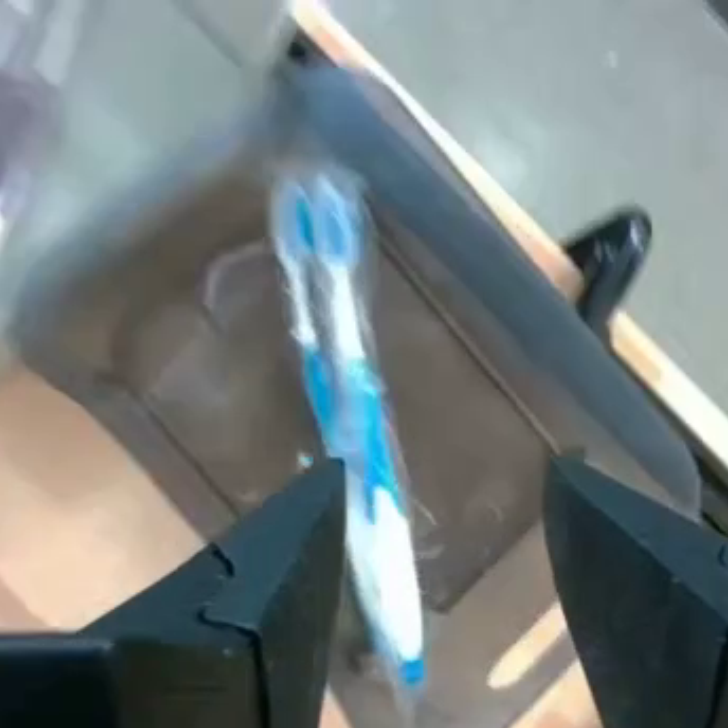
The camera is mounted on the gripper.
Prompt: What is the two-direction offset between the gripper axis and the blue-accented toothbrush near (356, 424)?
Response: 2.5cm left / 4.9cm down

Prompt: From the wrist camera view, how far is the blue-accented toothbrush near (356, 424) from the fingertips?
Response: approx. 14.3cm

